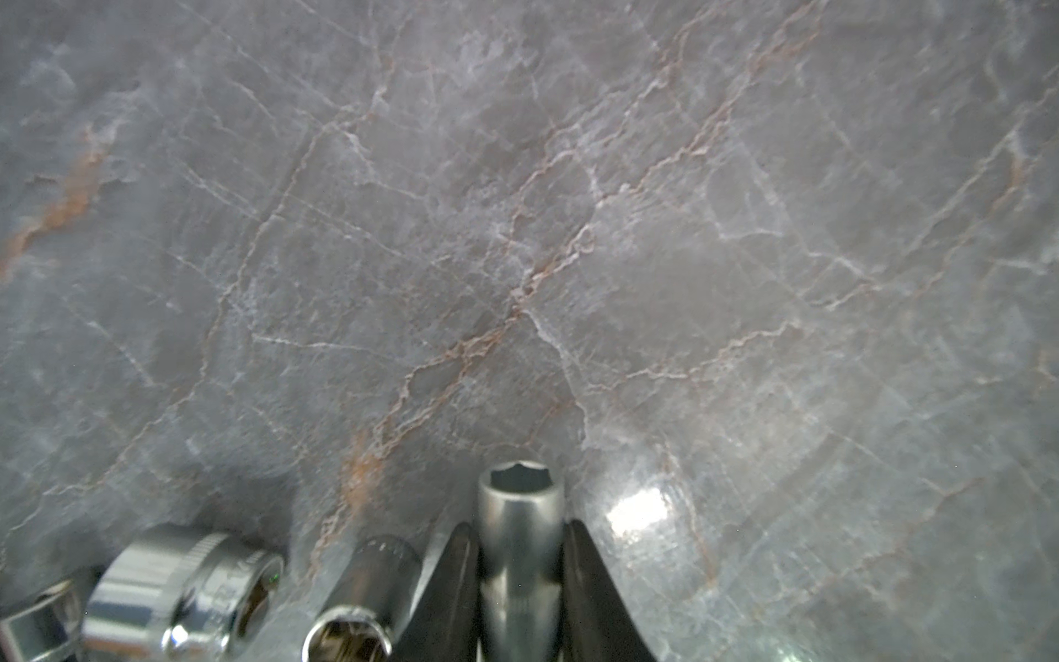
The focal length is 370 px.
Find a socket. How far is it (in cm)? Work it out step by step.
Location: (521, 516)
Edges: (482, 559), (561, 563)
Span in pixels = sqrt((561 - 482)**2 + (563 - 559)**2) = 79 px
Physical span ~ 1.7 cm
Depth = focal length * physical span / span in pixels = 370 * 1.7 / 79 = 8.0 cm
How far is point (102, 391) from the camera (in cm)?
9.8
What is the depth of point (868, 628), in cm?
10.9
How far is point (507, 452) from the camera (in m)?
0.102
